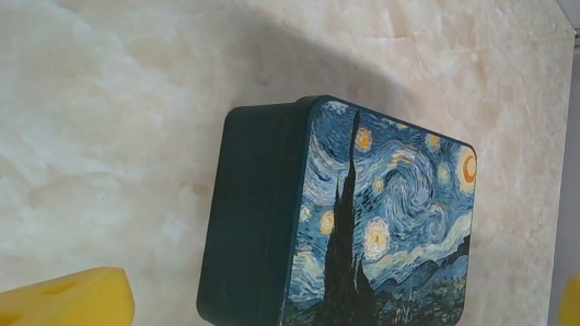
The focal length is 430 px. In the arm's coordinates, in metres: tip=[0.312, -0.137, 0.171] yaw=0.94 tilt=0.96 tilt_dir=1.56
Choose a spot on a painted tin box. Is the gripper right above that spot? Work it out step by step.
Painted tin box: at (336, 249)
Going straight down, the gripper lands at: (86, 217)
Offset right in the image ≈ 0.085 m
Offset up in the image ≈ -0.017 m
Image right, in the arm's axes = (cos(yaw), sin(yaw)) = (cos(0.94), sin(0.94)) = (0.590, 0.808)
Image up, in the arm's axes = (-sin(yaw), cos(yaw)) = (-0.808, 0.590)
Move = offset right × image right + offset up × image up = 0.085 × (0.590, 0.808) + (-0.017) × (-0.808, 0.590) = (0.064, 0.059) m
New position = tip + move = (0.312, -0.137) + (0.064, 0.059) = (0.376, -0.078) m
Length of the move = √(0.064² + 0.059²) = 0.087 m
Lined up (within 0.02 m)? 0.087 ≥ 0.02, so no
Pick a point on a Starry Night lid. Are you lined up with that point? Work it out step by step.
Starry Night lid: at (378, 271)
Going straight down, the gripper lands at: (86, 217)
Offset right in the image ≈ 0.119 m
Offset up in the image ≈ -0.034 m
Image right, in the arm's axes = (cos(yaw), sin(yaw)) = (cos(0.94), sin(0.94)) = (0.590, 0.808)
Image up, in the arm's axes = (-sin(yaw), cos(yaw)) = (-0.808, 0.590)
Move = offset right × image right + offset up × image up = 0.119 × (0.590, 0.808) + (-0.034) × (-0.808, 0.590) = (0.098, 0.076) m
New position = tip + move = (0.312, -0.137) + (0.098, 0.076) = (0.410, -0.061) m
Length of the move = √(0.098² + 0.076²) = 0.124 m
Lined up (within 0.02 m)? 0.124 ≥ 0.02, so no
